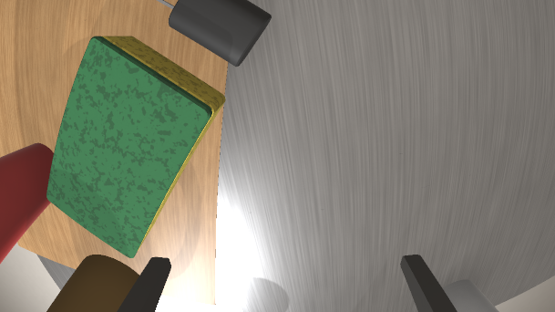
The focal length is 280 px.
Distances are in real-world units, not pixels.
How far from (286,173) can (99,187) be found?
111 millimetres

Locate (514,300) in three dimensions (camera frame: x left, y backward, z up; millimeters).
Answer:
(-2073, -1608, -1263)

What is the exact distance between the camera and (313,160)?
169 mm

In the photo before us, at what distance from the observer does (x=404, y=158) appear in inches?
6.61

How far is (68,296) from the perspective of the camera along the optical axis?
154 millimetres

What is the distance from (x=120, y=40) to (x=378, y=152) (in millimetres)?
160

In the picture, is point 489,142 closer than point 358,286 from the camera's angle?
Yes

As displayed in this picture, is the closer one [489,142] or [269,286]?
[489,142]

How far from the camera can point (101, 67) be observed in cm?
10.9

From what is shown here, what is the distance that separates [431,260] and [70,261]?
0.33 m

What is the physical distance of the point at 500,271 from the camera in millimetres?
215

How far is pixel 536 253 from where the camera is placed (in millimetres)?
209

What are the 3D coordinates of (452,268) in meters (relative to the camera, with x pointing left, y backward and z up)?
(-0.159, -0.207, -0.102)

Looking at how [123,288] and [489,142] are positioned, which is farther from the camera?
[123,288]

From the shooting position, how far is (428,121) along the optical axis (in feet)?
0.52

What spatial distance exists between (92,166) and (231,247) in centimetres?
11.1

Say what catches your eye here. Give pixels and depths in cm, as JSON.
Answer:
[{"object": "charger", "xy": [219, 23], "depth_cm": 12.0}, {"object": "sponge", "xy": [127, 139], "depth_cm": 12.2}, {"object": "cup", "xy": [16, 197], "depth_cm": 12.0}]

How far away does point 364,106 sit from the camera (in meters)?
0.16
